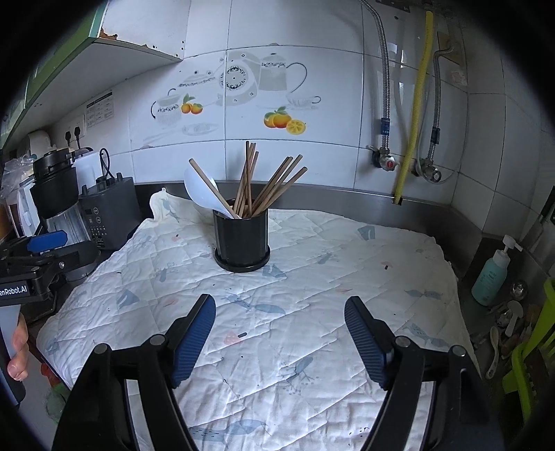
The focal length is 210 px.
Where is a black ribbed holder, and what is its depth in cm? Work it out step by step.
Pixel: (241, 240)
Edges: (215, 242), (267, 240)
Size in pixels = √((267 − 215)² + (242 − 240)²) = 52 px
True size ≈ 9.6 cm
Depth = focal length × true size ÷ size in pixels = 210 × 9.6 ÷ 52 = 38.8 cm
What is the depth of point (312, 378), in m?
0.21
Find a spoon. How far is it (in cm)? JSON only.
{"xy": [201, 194], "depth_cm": 34.1}
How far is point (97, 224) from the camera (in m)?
0.39
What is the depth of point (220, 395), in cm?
19.1
